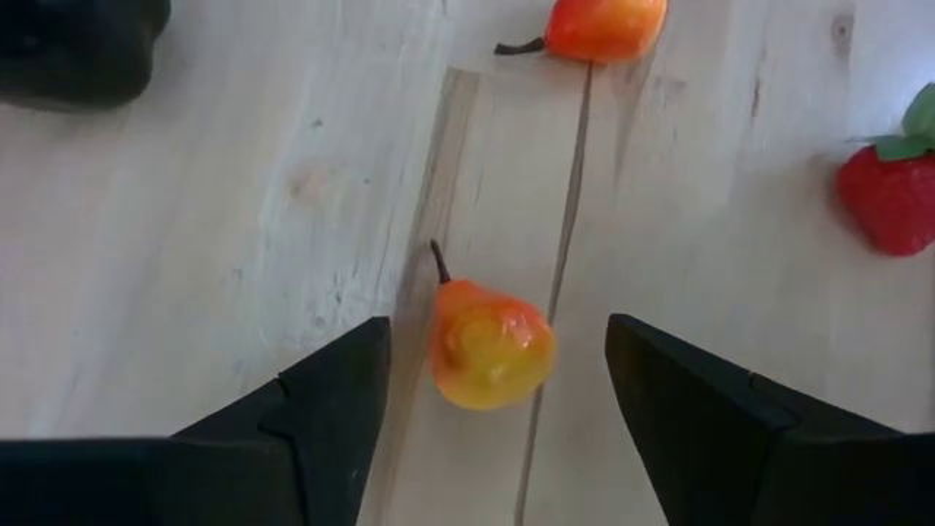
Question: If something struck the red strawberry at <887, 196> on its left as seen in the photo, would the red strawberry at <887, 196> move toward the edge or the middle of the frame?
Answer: the edge

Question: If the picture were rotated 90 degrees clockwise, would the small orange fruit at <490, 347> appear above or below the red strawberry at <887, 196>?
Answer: above

